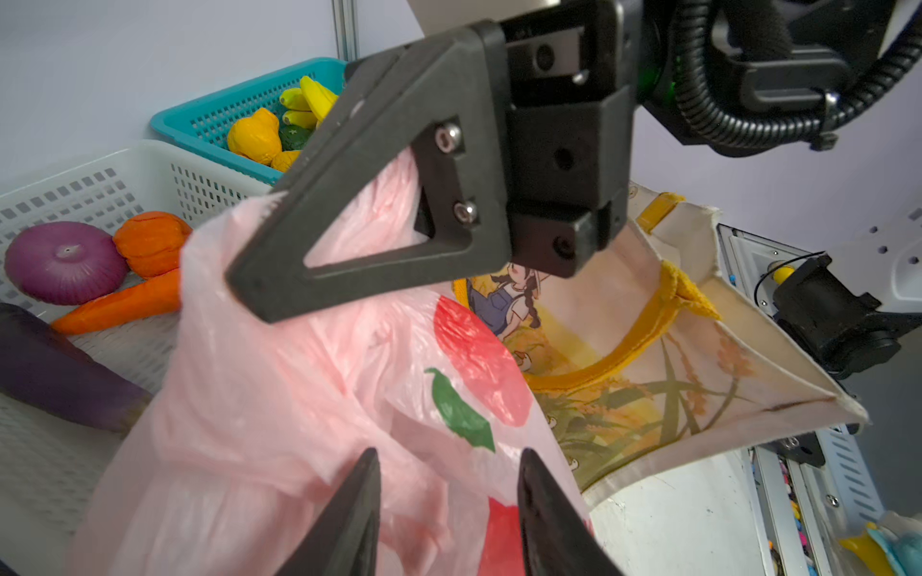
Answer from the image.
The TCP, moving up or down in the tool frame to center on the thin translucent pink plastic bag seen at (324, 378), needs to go one inch up.
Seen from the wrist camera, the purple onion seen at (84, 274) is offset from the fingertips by thirteen inches left.
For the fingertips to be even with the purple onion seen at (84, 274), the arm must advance eight inches.
